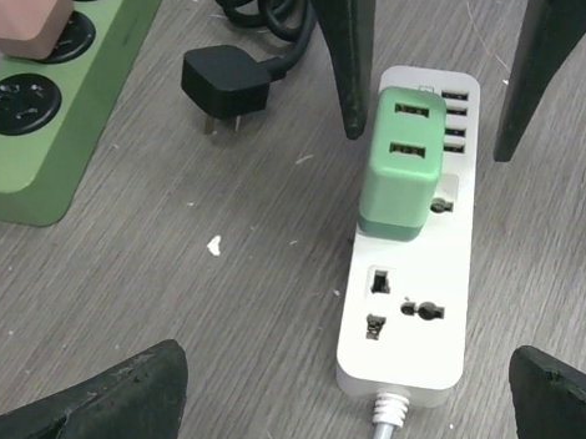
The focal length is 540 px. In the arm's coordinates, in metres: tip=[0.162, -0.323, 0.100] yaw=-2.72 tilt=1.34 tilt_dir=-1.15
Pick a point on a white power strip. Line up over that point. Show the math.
White power strip: pixel (402, 351)
Going straight down, the gripper lands at: (350, 425)
Gap right in the image ~ 0.021 m
Gap up in the image ~ 0.021 m
Image right, in the arm's axes = (cos(yaw), sin(yaw)) = (cos(-2.72), sin(-2.72)) = (-0.912, -0.409)
Image up, in the arm's axes = (-sin(yaw), cos(yaw)) = (0.409, -0.912)
Move = gap right * image right + gap up * image up = 0.021 * (-0.912, -0.409) + 0.021 * (0.409, -0.912) = (-0.011, -0.028) m
New position = tip + move = (0.162, -0.323) + (-0.011, -0.028) = (0.151, -0.351) m
Distance to move = sqrt((-0.011)**2 + (-0.028)**2) = 0.030 m
Lined up to begin with (within 0.02 m)? 0.030 >= 0.02, so no
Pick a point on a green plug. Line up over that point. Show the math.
Green plug: pixel (402, 176)
Going straight down, the gripper lands at: (350, 425)
Gap right in the image ~ 0.019 m
Gap up in the image ~ 0.068 m
Image right, in the arm's axes = (cos(yaw), sin(yaw)) = (cos(-2.72), sin(-2.72)) = (-0.912, -0.409)
Image up, in the arm's axes = (-sin(yaw), cos(yaw)) = (0.409, -0.912)
Move = gap right * image right + gap up * image up = 0.019 * (-0.912, -0.409) + 0.068 * (0.409, -0.912) = (0.010, -0.070) m
New position = tip + move = (0.162, -0.323) + (0.010, -0.070) = (0.172, -0.393) m
Distance to move = sqrt(0.010**2 + (-0.070)**2) = 0.071 m
Lined up to begin with (within 0.02 m)? 0.071 >= 0.02, so no
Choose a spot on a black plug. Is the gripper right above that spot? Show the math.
Black plug: pixel (226, 80)
Going straight down, the gripper lands at: (350, 425)
Gap right in the image ~ -0.056 m
Gap up in the image ~ 0.148 m
Image right, in the arm's axes = (cos(yaw), sin(yaw)) = (cos(-2.72), sin(-2.72)) = (-0.912, -0.409)
Image up, in the arm's axes = (-sin(yaw), cos(yaw)) = (0.409, -0.912)
Move = gap right * image right + gap up * image up = -0.056 * (-0.912, -0.409) + 0.148 * (0.409, -0.912) = (0.112, -0.112) m
New position = tip + move = (0.162, -0.323) + (0.112, -0.112) = (0.274, -0.435) m
Distance to move = sqrt(0.112**2 + (-0.112)**2) = 0.158 m
Lined up (within 0.02 m)? 0.158 >= 0.02, so no
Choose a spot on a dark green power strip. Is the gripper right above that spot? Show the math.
Dark green power strip: pixel (28, 139)
Going straight down, the gripper lands at: (350, 425)
Gap right in the image ~ -0.147 m
Gap up in the image ~ 0.122 m
Image right, in the arm's axes = (cos(yaw), sin(yaw)) = (cos(-2.72), sin(-2.72)) = (-0.912, -0.409)
Image up, in the arm's axes = (-sin(yaw), cos(yaw)) = (0.409, -0.912)
Move = gap right * image right + gap up * image up = -0.147 * (-0.912, -0.409) + 0.122 * (0.409, -0.912) = (0.184, -0.051) m
New position = tip + move = (0.162, -0.323) + (0.184, -0.051) = (0.346, -0.374) m
Distance to move = sqrt(0.184**2 + (-0.051)**2) = 0.191 m
Lined up (within 0.02 m)? 0.191 >= 0.02, so no
